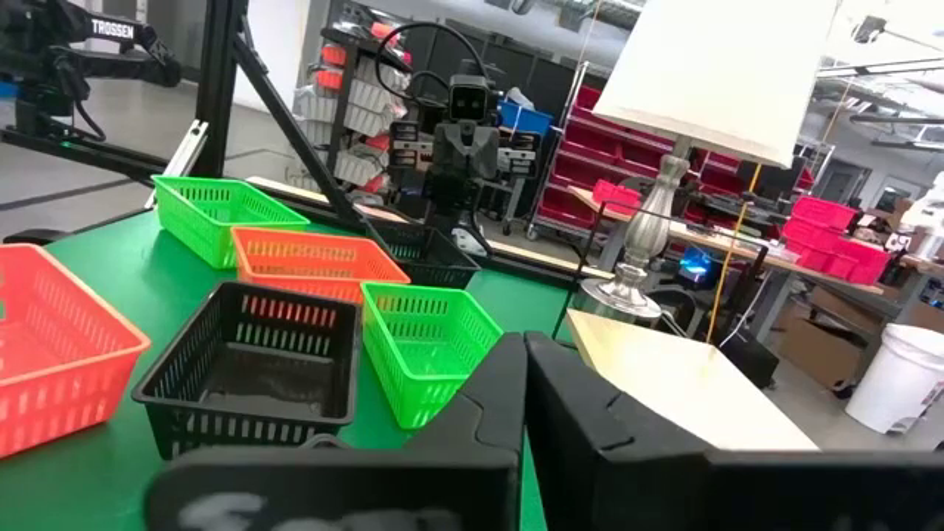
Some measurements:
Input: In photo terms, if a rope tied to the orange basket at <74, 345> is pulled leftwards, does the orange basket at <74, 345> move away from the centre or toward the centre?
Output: Away from the centre
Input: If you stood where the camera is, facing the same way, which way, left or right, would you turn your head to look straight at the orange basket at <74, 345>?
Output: Left
